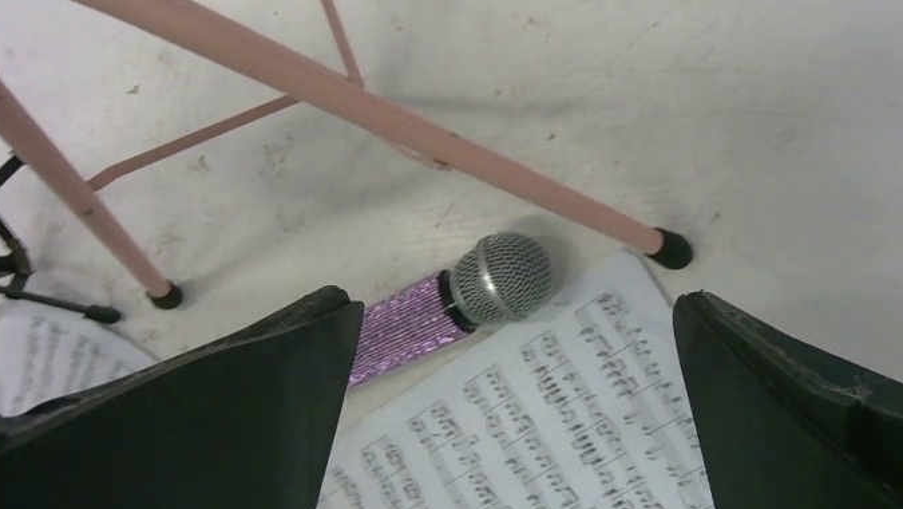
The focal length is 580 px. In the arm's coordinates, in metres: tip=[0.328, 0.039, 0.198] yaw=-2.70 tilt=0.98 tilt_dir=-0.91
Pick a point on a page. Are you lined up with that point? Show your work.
Page: at (535, 449)
Going straight down, the gripper lands at: (621, 278)
Error right in the picture ≈ -0.052 m
Error up in the picture ≈ -0.100 m
Picture right, in the arm's axes = (cos(yaw), sin(yaw)) = (cos(-2.70), sin(-2.70)) = (-0.904, -0.427)
Picture up, in the arm's axes = (-sin(yaw), cos(yaw)) = (0.427, -0.904)
Move = error right × picture right + error up × picture up = -0.052 × (-0.904, -0.427) + (-0.100) × (0.427, -0.904) = (0.004, 0.113) m
Target = tip + move = (0.328, 0.039) + (0.004, 0.113) = (0.332, 0.152) m
Distance to move = √(0.004² + 0.113²) = 0.113 m
Lined up (within 0.02 m)? 0.113 ≥ 0.02, so no
